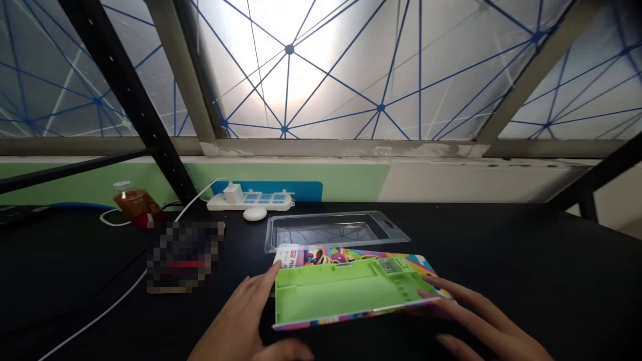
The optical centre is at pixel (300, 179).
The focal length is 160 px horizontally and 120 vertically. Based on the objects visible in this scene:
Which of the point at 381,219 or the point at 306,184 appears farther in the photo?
the point at 306,184

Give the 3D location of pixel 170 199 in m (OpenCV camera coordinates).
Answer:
(-0.440, 0.090, 0.536)

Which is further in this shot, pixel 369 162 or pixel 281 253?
pixel 369 162

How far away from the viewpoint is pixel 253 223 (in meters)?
0.417

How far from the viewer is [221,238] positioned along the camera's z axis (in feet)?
1.216

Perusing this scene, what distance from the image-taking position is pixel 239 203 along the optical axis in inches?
17.58

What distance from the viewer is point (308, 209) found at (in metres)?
0.479

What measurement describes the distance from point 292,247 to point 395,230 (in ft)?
0.755

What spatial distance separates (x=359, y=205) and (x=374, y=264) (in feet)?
0.894

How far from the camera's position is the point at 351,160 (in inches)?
18.42

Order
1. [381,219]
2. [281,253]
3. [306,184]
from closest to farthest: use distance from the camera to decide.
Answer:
[281,253], [381,219], [306,184]

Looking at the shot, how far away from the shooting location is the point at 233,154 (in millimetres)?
495

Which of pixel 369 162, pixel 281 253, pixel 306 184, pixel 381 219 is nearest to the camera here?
pixel 281 253

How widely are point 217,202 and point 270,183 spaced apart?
163 millimetres

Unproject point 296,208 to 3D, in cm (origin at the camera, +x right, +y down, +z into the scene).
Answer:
(-1.0, 11.8, 47.4)

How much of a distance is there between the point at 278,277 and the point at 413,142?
0.567m

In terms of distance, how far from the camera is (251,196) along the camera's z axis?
1.579ft

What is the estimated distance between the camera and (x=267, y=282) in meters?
0.207

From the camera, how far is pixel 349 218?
0.404 m

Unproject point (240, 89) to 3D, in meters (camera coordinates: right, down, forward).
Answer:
(-0.148, -0.296, 0.396)

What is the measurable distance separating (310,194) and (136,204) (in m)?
0.460

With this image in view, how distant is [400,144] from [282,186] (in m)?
0.401

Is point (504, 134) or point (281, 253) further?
point (504, 134)
